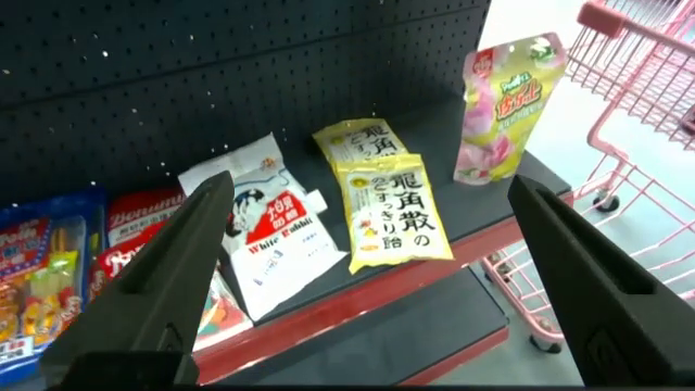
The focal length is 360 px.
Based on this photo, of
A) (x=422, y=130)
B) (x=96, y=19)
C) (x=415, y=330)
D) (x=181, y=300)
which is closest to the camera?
(x=181, y=300)

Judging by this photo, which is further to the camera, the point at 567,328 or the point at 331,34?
the point at 331,34

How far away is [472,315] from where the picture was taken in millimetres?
815

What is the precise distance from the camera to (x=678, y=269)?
1064 millimetres

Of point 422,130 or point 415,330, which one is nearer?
point 422,130

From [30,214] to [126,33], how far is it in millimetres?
268

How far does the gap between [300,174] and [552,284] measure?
477mm

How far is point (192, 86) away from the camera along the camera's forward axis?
0.473m

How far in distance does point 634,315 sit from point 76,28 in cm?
50.8

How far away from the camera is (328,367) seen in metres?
0.734

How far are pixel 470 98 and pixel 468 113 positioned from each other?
2.2cm

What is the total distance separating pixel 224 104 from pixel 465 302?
2.202 feet

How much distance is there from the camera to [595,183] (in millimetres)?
1150

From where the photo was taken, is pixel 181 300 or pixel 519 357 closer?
pixel 181 300

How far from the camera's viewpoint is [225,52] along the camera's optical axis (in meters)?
0.462

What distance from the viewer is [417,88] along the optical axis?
64.8 cm

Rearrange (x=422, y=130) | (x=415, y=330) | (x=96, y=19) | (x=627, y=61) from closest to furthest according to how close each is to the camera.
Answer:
(x=96, y=19), (x=627, y=61), (x=422, y=130), (x=415, y=330)

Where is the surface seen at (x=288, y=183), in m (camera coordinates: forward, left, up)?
(0.477, 0.078, 0.025)

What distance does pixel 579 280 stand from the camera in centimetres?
9.0

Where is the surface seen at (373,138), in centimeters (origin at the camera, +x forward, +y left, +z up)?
(58.5, -4.3, 10.3)

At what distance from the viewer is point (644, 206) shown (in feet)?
3.989

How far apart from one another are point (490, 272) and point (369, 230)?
53.5 centimetres

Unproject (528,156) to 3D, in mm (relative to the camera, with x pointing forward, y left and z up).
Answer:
(596, -305, 75)
